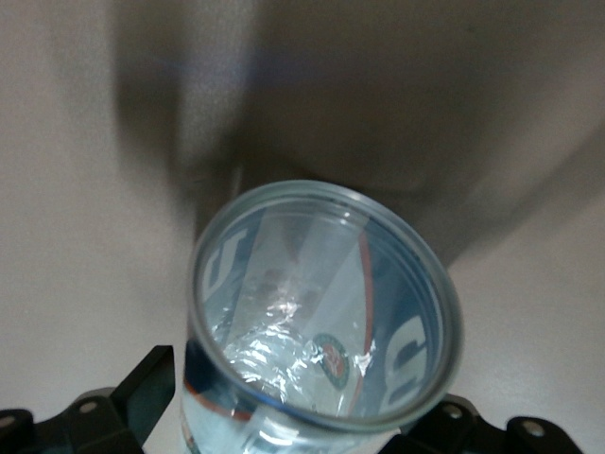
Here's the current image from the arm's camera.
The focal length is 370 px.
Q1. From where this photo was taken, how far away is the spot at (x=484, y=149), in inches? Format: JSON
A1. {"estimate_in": 4.3}

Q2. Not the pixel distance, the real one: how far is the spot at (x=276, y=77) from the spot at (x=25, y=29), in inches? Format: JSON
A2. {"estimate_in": 2.6}

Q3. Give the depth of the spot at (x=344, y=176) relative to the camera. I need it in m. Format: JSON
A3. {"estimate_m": 0.120}

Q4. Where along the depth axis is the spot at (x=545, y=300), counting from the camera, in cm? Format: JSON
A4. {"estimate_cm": 15.7}

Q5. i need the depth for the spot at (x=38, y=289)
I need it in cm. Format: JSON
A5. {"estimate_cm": 18.7}

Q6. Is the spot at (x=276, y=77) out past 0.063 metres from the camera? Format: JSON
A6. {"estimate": true}

